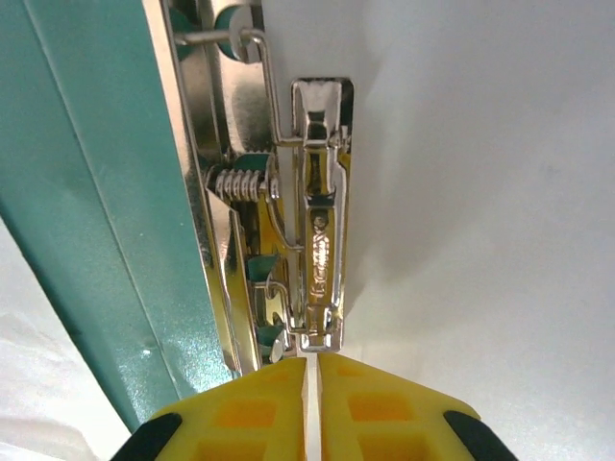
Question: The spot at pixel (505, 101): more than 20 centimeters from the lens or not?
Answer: No

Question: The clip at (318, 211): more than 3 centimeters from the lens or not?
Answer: Yes

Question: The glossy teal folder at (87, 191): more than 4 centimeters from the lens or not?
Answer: Yes

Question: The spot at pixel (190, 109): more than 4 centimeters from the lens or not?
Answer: Yes

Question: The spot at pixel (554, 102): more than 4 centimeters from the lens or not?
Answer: Yes

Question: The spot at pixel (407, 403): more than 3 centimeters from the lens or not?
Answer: Yes

